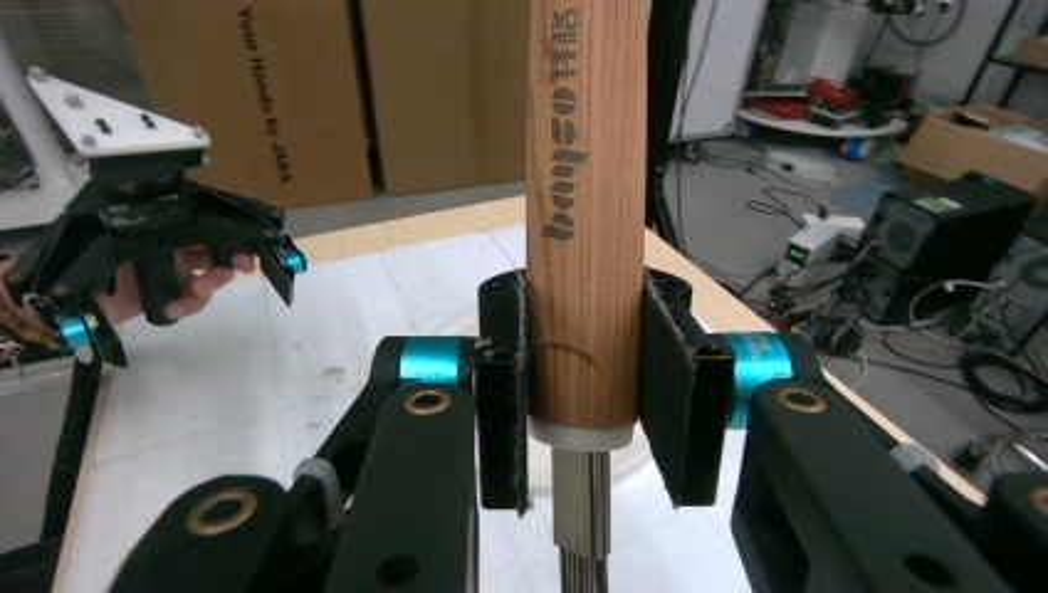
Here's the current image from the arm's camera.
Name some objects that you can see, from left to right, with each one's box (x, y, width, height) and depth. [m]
- brown cardboard box: [119, 0, 254, 208], 1.793 m
- brown cardboard box: [361, 0, 168, 195], 1.974 m
- white power adapter: [776, 220, 64, 69], 1.593 m
- brown cardboard box: [900, 104, 148, 108], 2.080 m
- black computer tower: [954, 212, 94, 144], 1.378 m

